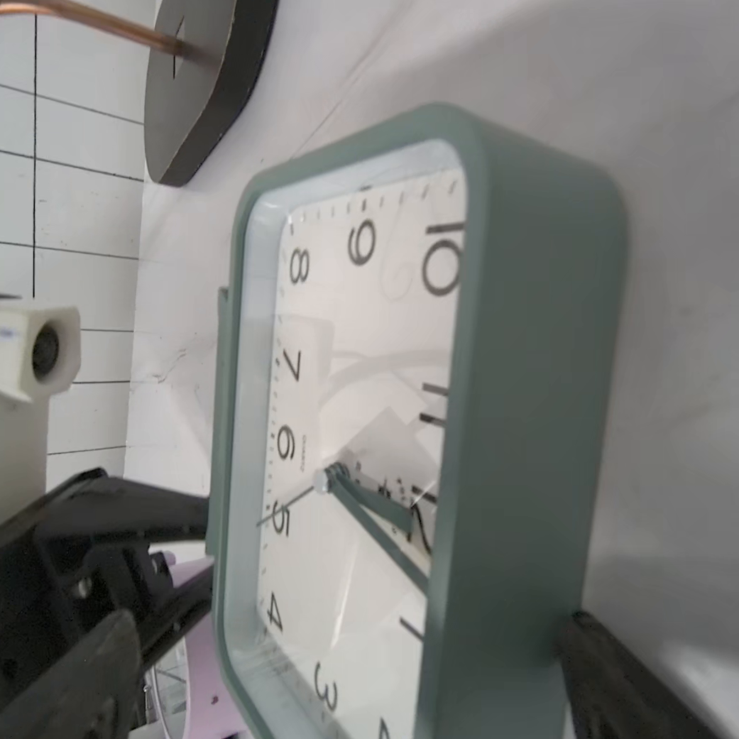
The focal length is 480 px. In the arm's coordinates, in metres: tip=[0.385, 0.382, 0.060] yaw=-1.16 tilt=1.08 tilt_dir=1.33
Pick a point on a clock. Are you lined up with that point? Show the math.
Clock: at (422, 293)
Spot straight below the gripper: (404, 622)
Error right in the image ≈ 0.008 m
Error up in the image ≈ 0.065 m
Image right, in the arm's axes = (cos(yaw), sin(yaw)) = (cos(-1.16), sin(-1.16)) = (0.399, -0.917)
Image up, in the arm's axes = (-sin(yaw), cos(yaw)) = (0.917, 0.399)
Move = error right · image right + error up · image up = 0.008 · (0.399, -0.917) + 0.065 · (0.917, 0.399) = (0.063, 0.019) m
New position = tip + move = (0.385, 0.382) + (0.063, 0.019) = (0.448, 0.401) m
Length of the move = √(0.063² + 0.019²) = 0.066 m
Lined up (within 0.02 m)? 0.066 ≥ 0.02, so no
